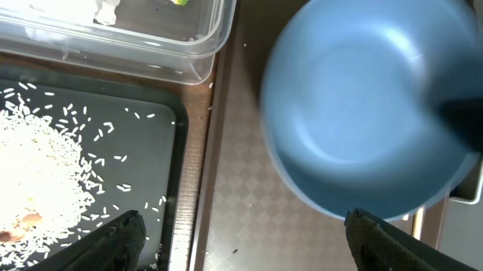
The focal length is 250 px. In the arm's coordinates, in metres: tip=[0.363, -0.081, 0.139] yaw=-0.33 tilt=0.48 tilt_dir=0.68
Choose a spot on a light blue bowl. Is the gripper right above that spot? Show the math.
Light blue bowl: pixel (367, 154)
Spot straight below the gripper: (201, 162)
Error right in the picture ≈ 0.169 m
Error up in the picture ≈ 0.007 m
Picture right, in the arm's axes = (cos(yaw), sin(yaw)) = (cos(-0.33), sin(-0.33)) = (0.946, -0.324)
Picture up, in the arm's axes = (-sin(yaw), cos(yaw)) = (0.324, 0.946)
Move = error right * picture right + error up * picture up = 0.169 * (0.946, -0.324) + 0.007 * (0.324, 0.946) = (0.162, -0.048) m
Target = tip + move = (0.363, -0.081) + (0.162, -0.048) = (0.525, -0.129) m
Length of the move = sqrt(0.162^2 + (-0.048)^2) = 0.169 m
Lined up (within 0.02 m)? 0.169 >= 0.02, so no
